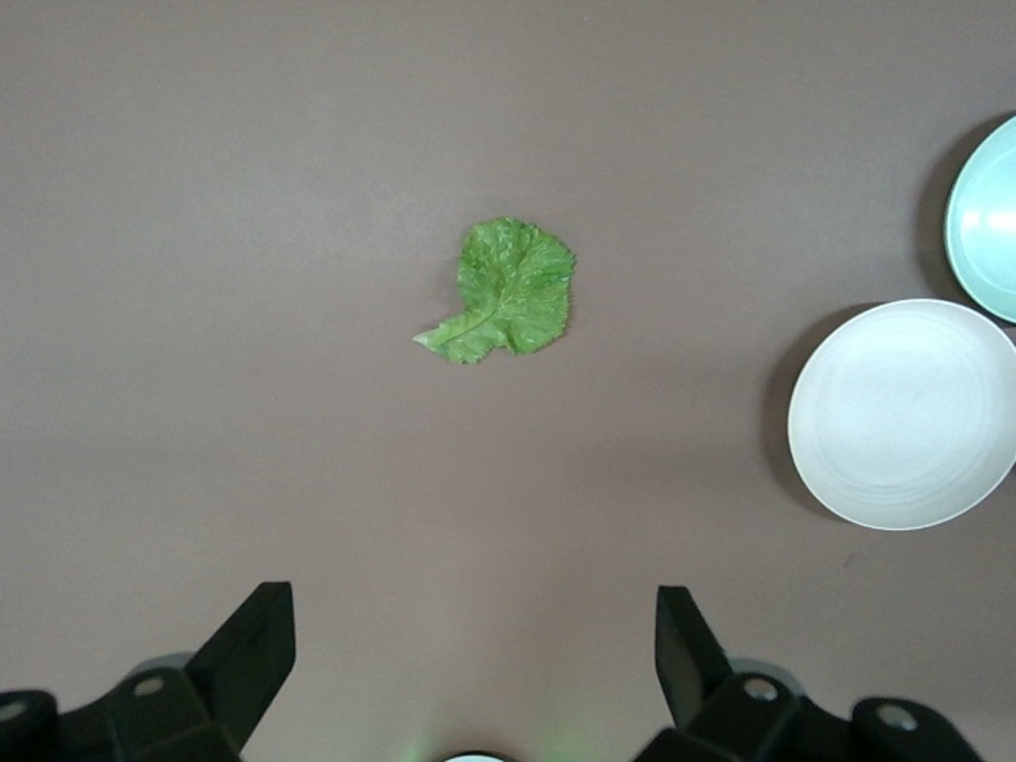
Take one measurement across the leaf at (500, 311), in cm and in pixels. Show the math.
Actual size: about 14.1 cm
Edges: (475, 361), (542, 231)
Apparent size = sqrt((542 - 475)^2 + (361 - 231)^2) = 146 px
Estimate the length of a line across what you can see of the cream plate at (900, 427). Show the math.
Actual size: about 22.1 cm
Edges: (902, 302), (902, 529)
Apparent size = 529 - 302 = 227 px
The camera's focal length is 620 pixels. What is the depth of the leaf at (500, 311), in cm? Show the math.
Depth = focal length * actual size / apparent size = 620 * 14.1 / 146 = 59.9 cm
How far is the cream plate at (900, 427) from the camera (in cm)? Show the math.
Depth = focal length * actual size / apparent size = 620 * 22.1 / 227 = 60.4 cm
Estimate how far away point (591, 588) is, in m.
0.65
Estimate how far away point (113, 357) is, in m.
0.63
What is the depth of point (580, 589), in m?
0.65
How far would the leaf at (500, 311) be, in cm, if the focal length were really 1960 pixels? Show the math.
Depth = focal length * actual size / apparent size = 1960 * 14.1 / 146 = 189.3 cm
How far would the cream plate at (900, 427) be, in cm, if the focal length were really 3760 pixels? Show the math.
Depth = focal length * actual size / apparent size = 3760 * 22.1 / 227 = 366.1 cm
